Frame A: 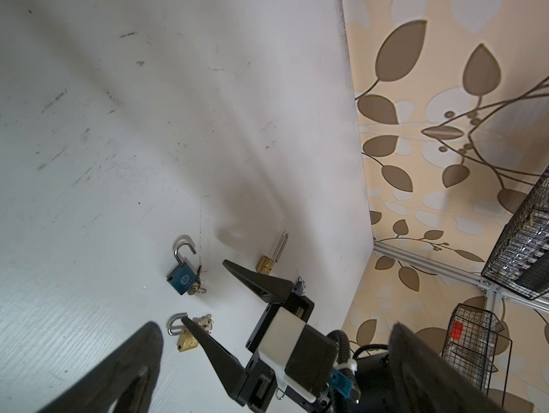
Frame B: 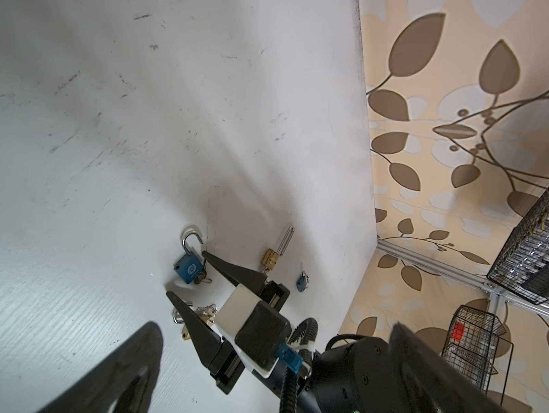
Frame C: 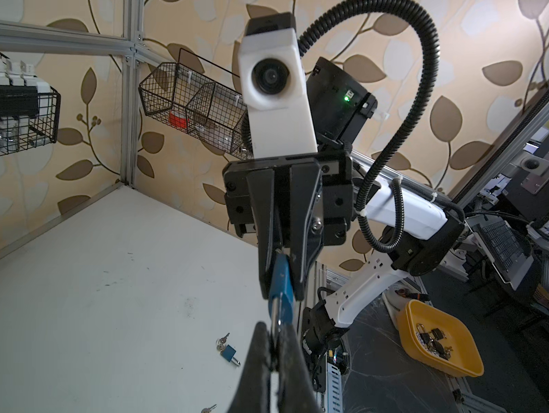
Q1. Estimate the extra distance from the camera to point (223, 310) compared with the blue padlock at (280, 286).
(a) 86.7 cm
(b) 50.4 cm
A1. (b) 50.4 cm

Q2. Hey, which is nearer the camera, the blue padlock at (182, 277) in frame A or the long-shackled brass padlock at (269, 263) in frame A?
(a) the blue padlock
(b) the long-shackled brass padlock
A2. (a) the blue padlock

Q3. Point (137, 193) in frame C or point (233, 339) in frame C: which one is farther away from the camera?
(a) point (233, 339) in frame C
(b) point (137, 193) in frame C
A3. (b) point (137, 193) in frame C

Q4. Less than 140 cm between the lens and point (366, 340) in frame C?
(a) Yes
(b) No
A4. (a) Yes

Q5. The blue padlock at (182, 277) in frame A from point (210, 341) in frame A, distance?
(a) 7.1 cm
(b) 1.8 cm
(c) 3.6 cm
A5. (a) 7.1 cm

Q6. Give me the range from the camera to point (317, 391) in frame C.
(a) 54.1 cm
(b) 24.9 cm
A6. (a) 54.1 cm

